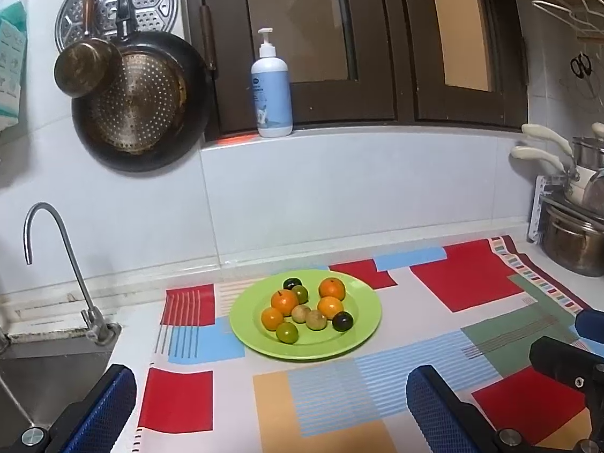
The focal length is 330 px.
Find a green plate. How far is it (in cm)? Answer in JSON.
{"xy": [361, 334], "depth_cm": 40.8}
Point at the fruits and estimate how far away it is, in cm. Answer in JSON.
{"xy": [307, 310], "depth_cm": 45.2}
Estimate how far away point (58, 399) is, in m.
0.390
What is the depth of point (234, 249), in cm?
56.5
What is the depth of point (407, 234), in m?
0.586
